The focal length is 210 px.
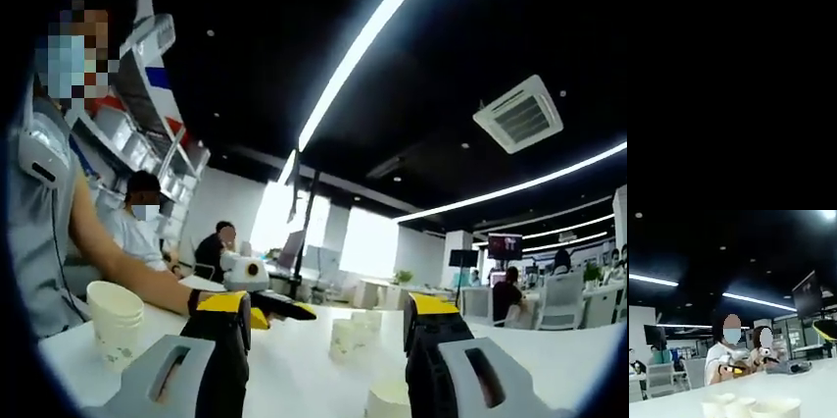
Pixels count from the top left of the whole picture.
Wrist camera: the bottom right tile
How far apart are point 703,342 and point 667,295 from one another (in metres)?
1.794

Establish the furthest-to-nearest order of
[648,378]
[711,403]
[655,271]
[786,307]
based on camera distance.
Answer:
1. [786,307]
2. [655,271]
3. [648,378]
4. [711,403]

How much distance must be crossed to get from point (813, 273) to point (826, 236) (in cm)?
198.7

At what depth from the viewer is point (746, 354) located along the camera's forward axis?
62.73 inches

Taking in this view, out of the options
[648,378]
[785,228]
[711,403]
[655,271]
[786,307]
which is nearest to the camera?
[711,403]

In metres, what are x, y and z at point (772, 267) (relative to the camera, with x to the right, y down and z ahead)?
(0.789, -0.988, 4.249)

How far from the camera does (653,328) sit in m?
3.743

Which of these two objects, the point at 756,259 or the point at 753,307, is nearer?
the point at 756,259

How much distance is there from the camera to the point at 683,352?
6.081m

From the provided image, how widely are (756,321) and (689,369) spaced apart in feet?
15.229

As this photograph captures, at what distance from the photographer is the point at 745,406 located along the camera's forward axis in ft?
0.965

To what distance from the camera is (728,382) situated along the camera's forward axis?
3.890ft

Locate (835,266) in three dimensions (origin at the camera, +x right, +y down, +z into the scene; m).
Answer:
(2.280, -1.141, 4.271)

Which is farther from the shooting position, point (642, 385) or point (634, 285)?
point (634, 285)

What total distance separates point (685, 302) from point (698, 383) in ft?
14.181

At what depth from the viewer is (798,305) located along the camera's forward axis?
2116mm

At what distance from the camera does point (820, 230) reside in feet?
9.936

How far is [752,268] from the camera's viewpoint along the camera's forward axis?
427.9 centimetres

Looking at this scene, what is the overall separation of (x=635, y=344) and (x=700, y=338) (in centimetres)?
197.5

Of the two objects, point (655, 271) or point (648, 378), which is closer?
point (648, 378)

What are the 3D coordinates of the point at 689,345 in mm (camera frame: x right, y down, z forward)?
(-1323, 907, 6192)

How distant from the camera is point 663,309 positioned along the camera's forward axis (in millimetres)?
6243

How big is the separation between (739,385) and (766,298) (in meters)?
5.034
